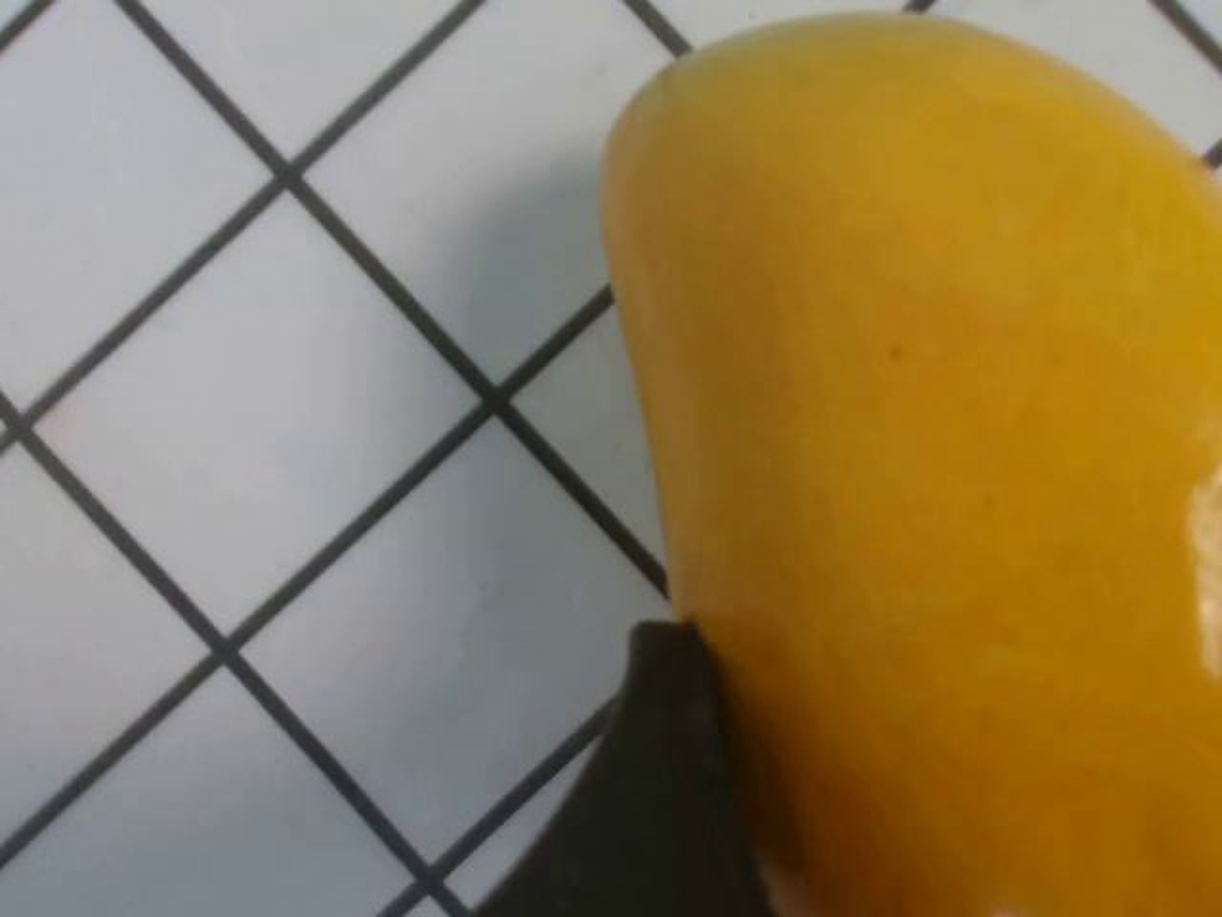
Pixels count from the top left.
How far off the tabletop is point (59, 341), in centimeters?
0.0 centimetres.
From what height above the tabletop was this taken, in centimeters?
19.2 centimetres.
